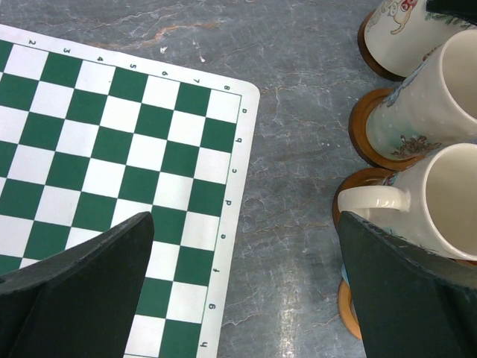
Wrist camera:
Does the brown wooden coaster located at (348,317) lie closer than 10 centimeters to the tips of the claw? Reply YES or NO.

NO

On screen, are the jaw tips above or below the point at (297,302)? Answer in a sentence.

The jaw tips appear above the point at (297,302) in the 2D image.

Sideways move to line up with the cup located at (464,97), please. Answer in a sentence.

Measured left/right from the fingertips, the cup located at (464,97) sits 21.9 centimeters right.

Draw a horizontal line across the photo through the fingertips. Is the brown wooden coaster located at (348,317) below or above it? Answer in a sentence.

The brown wooden coaster located at (348,317) appears below the fingertips in the photo.

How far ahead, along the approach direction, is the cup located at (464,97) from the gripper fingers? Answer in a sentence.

The approach-axis offset between the TCP and the cup located at (464,97) is 18.7 centimeters.

